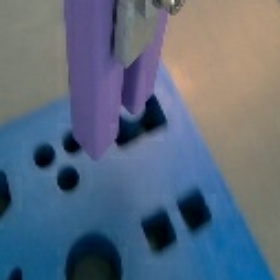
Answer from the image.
The camera is separated from the blue board @ (42, 259) by 26 centimeters.
The point at (36, 219) is at a depth of 27 centimeters.
The depth at the point at (23, 80) is 38 centimeters.
The distance from the camera to the point at (252, 95) is 41 centimeters.
Measured point to point, the point at (252, 95) and the blue board @ (42, 259) are 27 centimeters apart.
Seen from the camera, the point at (33, 3) lies at a depth of 42 centimeters.
The segment joining the point at (25, 91) and the point at (49, 133) has a length of 9 centimeters.
